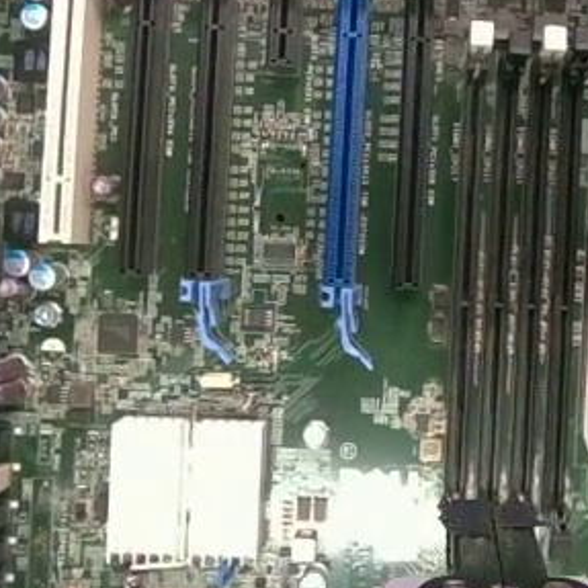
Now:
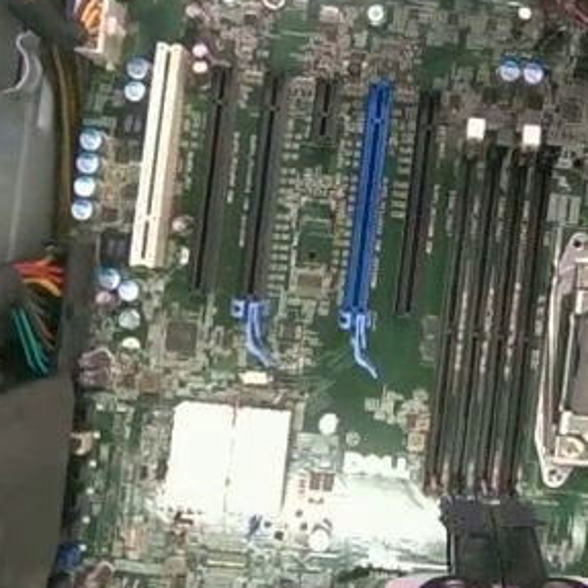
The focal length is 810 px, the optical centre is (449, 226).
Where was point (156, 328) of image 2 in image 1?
[85, 324]
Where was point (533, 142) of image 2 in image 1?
[558, 48]
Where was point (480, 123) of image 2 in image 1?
[487, 28]
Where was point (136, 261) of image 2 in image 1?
[46, 236]
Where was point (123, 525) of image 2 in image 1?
[59, 582]
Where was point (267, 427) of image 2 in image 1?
[234, 442]
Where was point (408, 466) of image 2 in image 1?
[422, 481]
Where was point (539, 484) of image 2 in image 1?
out of view
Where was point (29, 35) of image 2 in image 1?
out of view
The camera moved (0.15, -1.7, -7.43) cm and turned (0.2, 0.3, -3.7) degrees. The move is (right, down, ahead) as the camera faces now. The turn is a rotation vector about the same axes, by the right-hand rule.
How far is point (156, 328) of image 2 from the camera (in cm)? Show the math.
In image 1: (85, 324)
Lens distortion: small
With the camera's turn undone = (85, 324) rotated by (-0.2, -0.3, 3.7) degrees = (74, 303)
Parallax in x = 74 - 156 = -82 px
Pixels from centre = 74 - 449 = -375 px
Depth = (focal length · move right - pixels from centre · move ahead) / parallax = (810 · 0.15 - (-375) · (-7.43)) / (-82) = (121.5 - 2786.25) / (-82) = -2664.75 / (-82) = 32.5 cm
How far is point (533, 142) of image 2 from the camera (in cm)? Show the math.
In image 1: (558, 48)
Lens distortion: small
With the camera's turn undone = (558, 48) rotated by (-0.2, -0.3, 3.7) degrees = (565, 58)
Parallax in y = 58 - 142 = -84 px
Pixels from centre = 58 - 226 = -168 px
Depth = (focal length · move down - pixels from centre · move ahead) / parallax = (810 · (-1.7) - (-168) · (-7.43)) / (-84) = (-1377 - 1248.24) / (-84) = -2625.24 / (-84) = 31.3 cm
